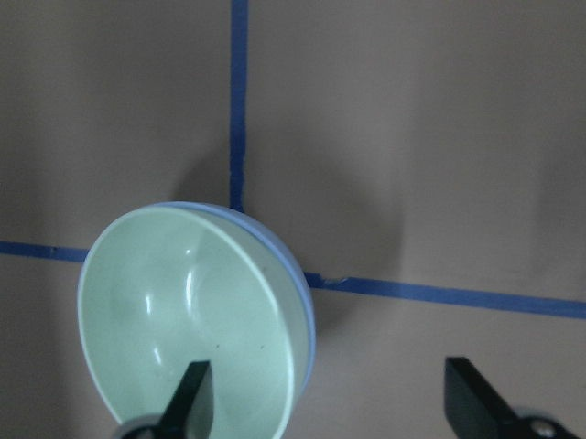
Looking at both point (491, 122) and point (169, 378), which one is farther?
point (169, 378)

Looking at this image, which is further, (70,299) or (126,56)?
(70,299)

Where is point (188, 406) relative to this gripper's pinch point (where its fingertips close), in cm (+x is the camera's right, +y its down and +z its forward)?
(-4.3, -0.3, -3.6)

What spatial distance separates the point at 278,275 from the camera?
0.201 m

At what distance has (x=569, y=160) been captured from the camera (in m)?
0.211

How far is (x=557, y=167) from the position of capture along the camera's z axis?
21.3 centimetres

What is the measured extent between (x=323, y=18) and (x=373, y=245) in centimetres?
12.6

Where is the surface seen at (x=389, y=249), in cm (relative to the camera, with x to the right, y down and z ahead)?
(5.4, 1.7, 24.3)

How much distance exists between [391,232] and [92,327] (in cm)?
17.7

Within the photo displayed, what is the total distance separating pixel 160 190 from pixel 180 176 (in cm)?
1.8

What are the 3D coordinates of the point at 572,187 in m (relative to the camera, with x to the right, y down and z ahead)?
(0.140, -0.016, 0.214)

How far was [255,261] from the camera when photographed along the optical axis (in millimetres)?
192

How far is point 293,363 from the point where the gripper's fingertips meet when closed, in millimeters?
30

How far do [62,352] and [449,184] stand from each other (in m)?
0.297

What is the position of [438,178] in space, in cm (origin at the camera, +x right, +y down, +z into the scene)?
(7.7, -2.2, 22.8)

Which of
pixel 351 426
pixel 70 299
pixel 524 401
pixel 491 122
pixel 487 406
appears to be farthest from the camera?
pixel 70 299

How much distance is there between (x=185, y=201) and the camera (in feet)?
0.800

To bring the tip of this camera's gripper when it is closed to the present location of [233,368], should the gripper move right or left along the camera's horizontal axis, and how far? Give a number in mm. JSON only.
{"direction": "left", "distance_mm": 49}

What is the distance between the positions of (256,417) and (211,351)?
0.165ft

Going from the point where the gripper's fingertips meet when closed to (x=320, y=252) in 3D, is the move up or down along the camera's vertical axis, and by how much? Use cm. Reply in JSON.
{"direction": "up", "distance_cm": 3.8}

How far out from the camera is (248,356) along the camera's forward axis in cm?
25.9

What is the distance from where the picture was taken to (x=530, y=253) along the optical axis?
22.5 cm

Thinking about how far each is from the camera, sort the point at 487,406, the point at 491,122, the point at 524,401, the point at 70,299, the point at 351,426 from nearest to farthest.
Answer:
1. the point at 487,406
2. the point at 491,122
3. the point at 524,401
4. the point at 351,426
5. the point at 70,299

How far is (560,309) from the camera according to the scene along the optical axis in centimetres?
22.8

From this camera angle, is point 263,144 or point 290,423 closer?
point 263,144

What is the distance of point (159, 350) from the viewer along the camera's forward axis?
265mm

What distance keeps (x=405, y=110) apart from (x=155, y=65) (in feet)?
0.483
